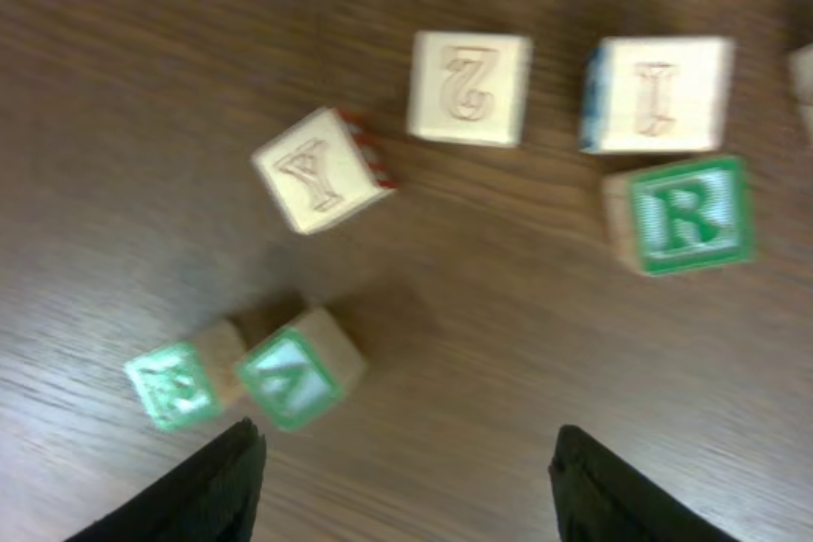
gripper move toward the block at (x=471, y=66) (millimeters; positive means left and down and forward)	-19, -66, 82
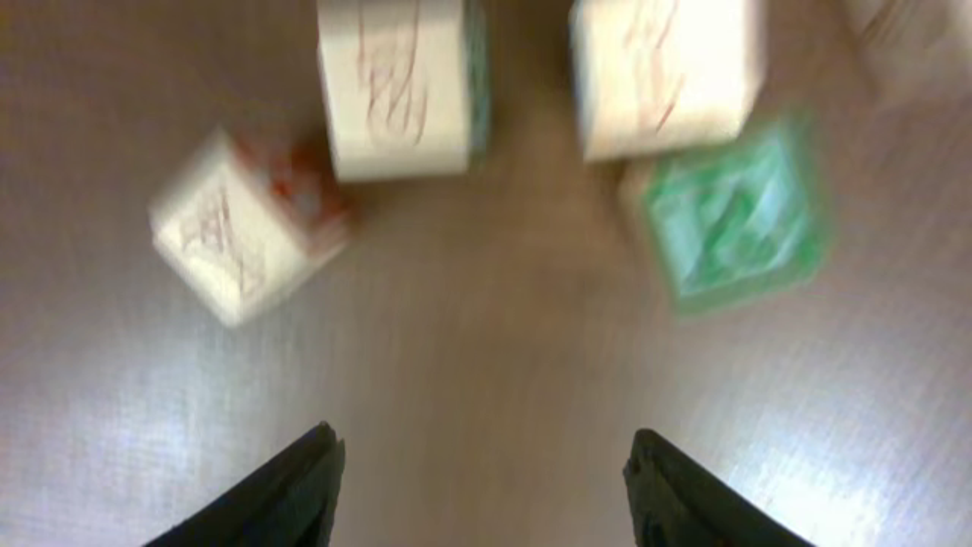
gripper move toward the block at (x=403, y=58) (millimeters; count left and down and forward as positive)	16, -69, 36
